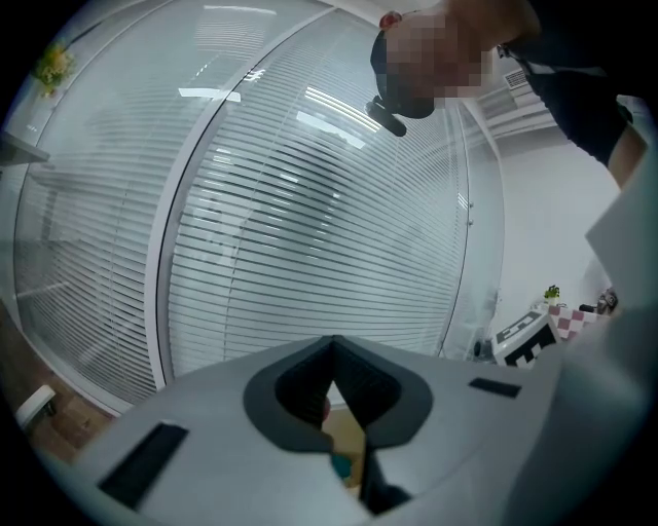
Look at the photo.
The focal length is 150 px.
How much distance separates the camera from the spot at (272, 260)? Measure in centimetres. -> 30.3 cm
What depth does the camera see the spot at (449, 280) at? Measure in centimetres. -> 55.8 cm
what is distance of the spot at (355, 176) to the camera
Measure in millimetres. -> 343 mm
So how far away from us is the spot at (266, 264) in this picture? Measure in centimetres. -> 30.0 cm
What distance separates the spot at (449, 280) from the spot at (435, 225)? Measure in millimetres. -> 261 mm
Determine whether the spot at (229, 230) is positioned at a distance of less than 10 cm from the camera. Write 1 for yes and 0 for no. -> 0
